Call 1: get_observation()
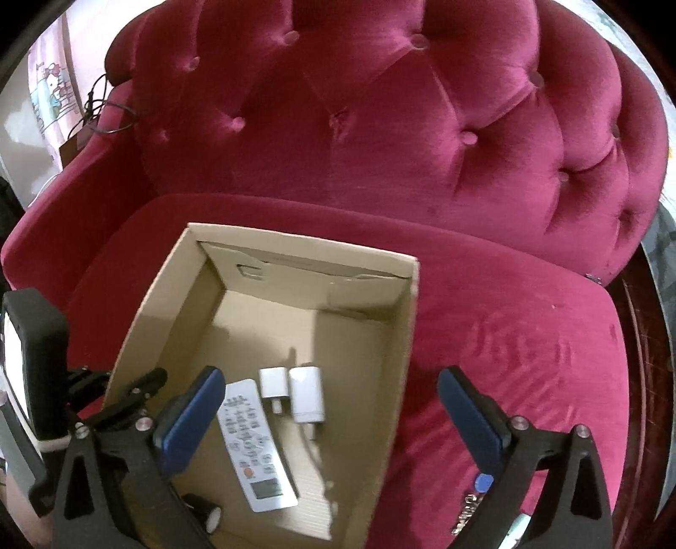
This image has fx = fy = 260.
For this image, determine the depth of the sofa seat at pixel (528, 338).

268 mm

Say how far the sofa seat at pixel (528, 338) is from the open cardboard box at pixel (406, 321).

228 mm

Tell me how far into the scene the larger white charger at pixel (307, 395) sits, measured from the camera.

211 mm

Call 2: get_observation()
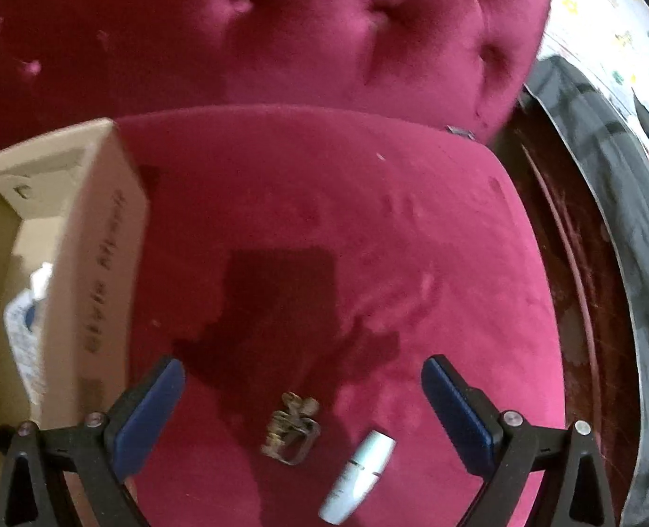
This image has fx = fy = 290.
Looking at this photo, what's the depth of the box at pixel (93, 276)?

151 mm

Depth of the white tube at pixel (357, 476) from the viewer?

180 mm

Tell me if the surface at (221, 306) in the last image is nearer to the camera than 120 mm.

nope

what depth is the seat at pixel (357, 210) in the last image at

290 mm

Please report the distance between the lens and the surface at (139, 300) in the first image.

315 mm

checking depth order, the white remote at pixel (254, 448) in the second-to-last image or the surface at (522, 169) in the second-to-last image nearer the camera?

the white remote at pixel (254, 448) in the second-to-last image

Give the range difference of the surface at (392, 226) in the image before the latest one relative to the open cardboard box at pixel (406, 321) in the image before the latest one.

209 mm

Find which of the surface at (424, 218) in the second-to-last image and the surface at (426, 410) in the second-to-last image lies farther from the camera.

the surface at (424, 218) in the second-to-last image

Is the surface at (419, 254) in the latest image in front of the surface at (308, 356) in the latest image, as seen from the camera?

nope

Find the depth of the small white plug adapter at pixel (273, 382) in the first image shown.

231 mm

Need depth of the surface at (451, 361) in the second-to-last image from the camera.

264 mm

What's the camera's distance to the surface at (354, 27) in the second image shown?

284 mm

